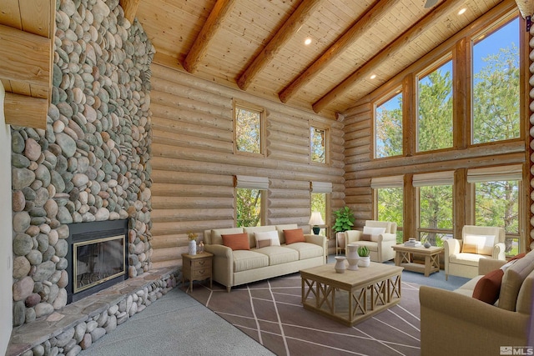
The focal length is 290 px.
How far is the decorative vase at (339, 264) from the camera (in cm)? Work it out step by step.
Endpoints: (340, 256), (340, 273)
Physical span ≈ 23.9 cm
Span in pixels = 273 - 256 = 17 px
Distance from the camera = focal length * physical span / span in pixels = 290 * 23.9 / 17 = 407.7 cm
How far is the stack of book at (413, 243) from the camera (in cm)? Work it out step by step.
Endpoints: (402, 243), (421, 243)
Physical span ≈ 40.4 cm
Span in pixels = 421 - 402 = 19 px
Distance from the camera = focal length * physical span / span in pixels = 290 * 40.4 / 19 = 616.6 cm
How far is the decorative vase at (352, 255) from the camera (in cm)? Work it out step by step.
Endpoints: (352, 243), (352, 270)
Physical span ≈ 37.5 cm
Span in pixels = 270 - 243 = 27 px
Distance from the camera = focal length * physical span / span in pixels = 290 * 37.5 / 27 = 402.8 cm
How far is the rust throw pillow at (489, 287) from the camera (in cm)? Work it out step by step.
Endpoints: (498, 269), (489, 304)
Physical span ≈ 29.6 cm
Span in pixels = sqrt((498 - 489)^2 + (304 - 269)^2) = 36 px
Distance from the camera = focal length * physical span / span in pixels = 290 * 29.6 / 36 = 238.4 cm
